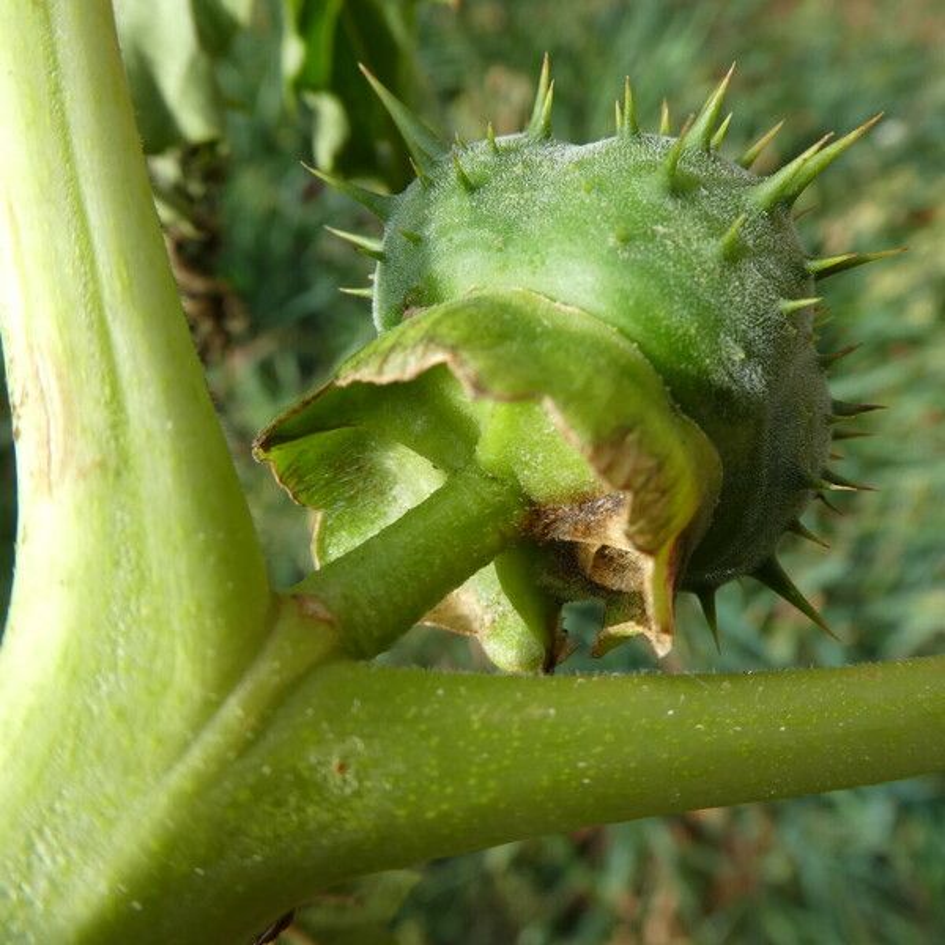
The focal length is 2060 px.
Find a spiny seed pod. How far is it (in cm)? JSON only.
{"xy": [583, 367], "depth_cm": 13.9}
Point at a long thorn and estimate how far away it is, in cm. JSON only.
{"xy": [408, 126], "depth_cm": 16.7}
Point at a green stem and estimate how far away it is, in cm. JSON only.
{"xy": [418, 559], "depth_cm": 13.7}
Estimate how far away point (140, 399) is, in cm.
13.1
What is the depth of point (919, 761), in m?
0.139
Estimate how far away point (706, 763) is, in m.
0.134
